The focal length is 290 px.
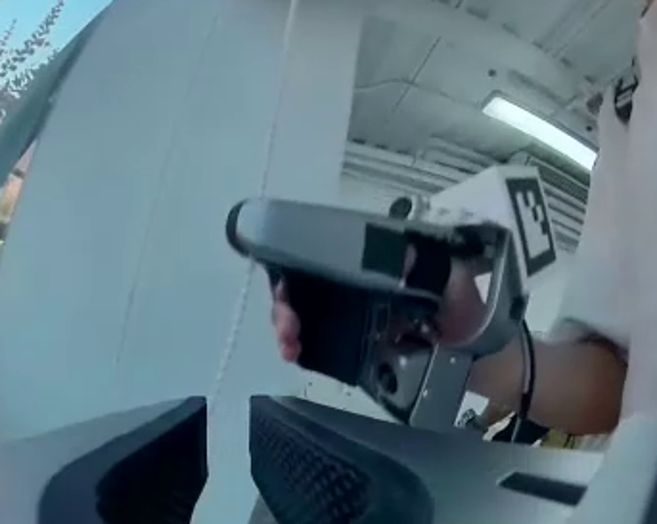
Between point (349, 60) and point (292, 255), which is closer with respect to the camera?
point (292, 255)

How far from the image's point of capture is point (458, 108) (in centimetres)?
215.3

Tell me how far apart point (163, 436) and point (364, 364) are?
5.22 inches

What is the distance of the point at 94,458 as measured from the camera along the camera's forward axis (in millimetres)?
46

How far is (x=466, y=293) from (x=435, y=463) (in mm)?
91

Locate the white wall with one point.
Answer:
(123, 211)

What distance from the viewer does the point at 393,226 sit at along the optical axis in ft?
0.428

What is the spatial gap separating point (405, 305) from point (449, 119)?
2.641 meters

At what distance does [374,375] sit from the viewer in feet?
0.554

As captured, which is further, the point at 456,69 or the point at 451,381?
the point at 456,69

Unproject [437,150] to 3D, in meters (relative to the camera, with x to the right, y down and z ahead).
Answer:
(0.999, -0.962, 2.581)

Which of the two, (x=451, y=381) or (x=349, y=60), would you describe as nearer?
(x=451, y=381)

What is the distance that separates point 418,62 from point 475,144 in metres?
1.039

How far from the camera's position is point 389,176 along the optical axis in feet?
8.970

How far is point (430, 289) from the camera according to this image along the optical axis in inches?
5.35

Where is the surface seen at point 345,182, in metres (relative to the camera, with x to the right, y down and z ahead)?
(0.184, -0.754, 2.818)

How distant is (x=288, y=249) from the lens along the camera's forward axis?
0.117 metres

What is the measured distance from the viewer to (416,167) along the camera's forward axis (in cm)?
248.5
